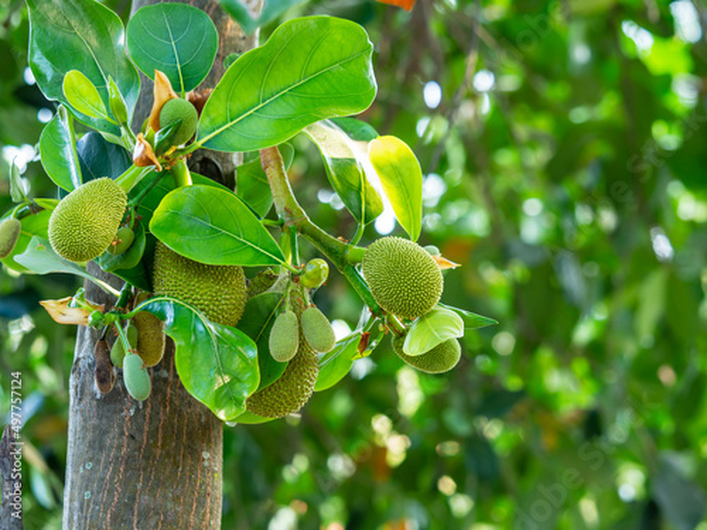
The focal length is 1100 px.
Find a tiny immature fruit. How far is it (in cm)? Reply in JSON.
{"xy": [86, 219], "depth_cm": 84.0}
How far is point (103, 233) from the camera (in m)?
0.847
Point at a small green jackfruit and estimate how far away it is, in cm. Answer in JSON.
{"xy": [201, 284], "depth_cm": 90.9}
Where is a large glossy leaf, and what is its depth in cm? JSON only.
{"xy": [290, 85], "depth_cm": 92.1}
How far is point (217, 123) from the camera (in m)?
0.925
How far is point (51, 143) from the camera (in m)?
0.961
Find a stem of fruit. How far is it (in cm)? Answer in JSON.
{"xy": [311, 229], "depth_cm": 96.7}
